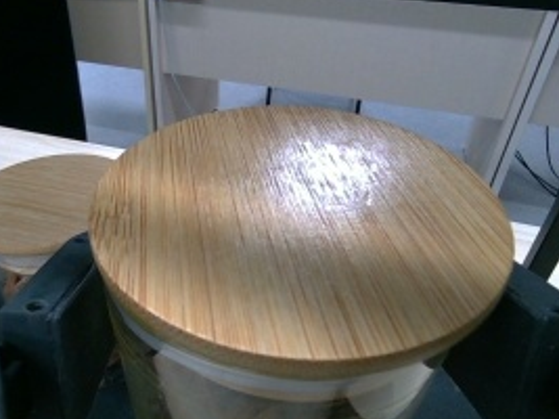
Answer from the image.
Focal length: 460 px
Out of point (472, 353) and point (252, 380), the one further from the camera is point (472, 353).
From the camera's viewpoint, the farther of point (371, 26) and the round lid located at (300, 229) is point (371, 26).
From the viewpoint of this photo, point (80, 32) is 64 inches away.
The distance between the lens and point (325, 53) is 58 inches.
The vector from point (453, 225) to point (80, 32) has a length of 73 inches.
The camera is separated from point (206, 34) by 60 inches.
